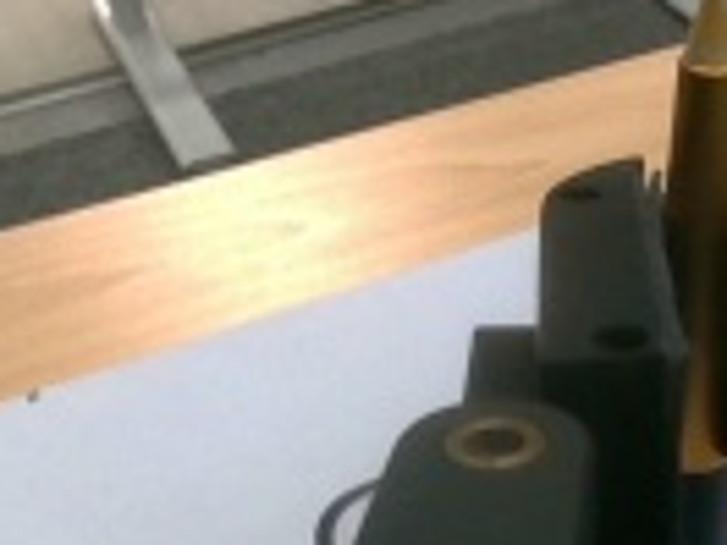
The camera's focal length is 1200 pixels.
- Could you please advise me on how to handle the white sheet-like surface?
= Keep it clean and avoid dragging hard or sharp parts across it.
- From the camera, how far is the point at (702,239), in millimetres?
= 104
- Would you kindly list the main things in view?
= Wooden surface, white sheet-like surface, black mechanical parts, brass-coloured cylindrical object, grey metal bar, dark floor
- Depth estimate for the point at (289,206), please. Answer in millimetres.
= 408
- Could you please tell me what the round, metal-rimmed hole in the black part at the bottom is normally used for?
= A hole like that is normally used to take a screw, bolt or pin.
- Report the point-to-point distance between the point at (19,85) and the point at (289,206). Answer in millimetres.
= 1459
